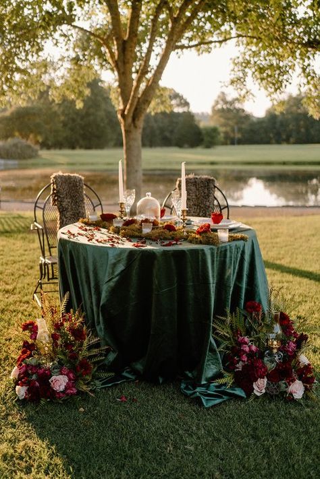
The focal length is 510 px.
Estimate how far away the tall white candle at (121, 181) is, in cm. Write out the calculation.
Edge pixels: (119, 159), (121, 203)
True span ≈ 38.5 cm
Apparent span = √((121 − 119)² + (203 − 159)²) = 44 px
Distance = focal length × true span / apparent span = 510 × 38.5 / 44 = 446.2 cm
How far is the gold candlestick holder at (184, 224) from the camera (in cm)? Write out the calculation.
Edge pixels: (183, 209), (184, 236)
True span ≈ 22.6 cm
Apparent span = √((184 − 183)² + (236 − 209)²) = 27 px
Distance = focal length × true span / apparent span = 510 × 22.6 / 27 = 426.9 cm
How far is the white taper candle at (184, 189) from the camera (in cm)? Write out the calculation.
Edge pixels: (184, 161), (183, 210)
True span ≈ 39.2 cm
Apparent span = √((184 − 183)² + (210 − 161)²) = 49 px
Distance = focal length × true span / apparent span = 510 × 39.2 / 49 = 408.0 cm
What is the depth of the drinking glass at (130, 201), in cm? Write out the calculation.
Edge pixels: (129, 189), (129, 216)
True span ≈ 25.1 cm
Apparent span = 216 − 189 = 27 px
Distance = focal length × true span / apparent span = 510 × 25.1 / 27 = 474.1 cm
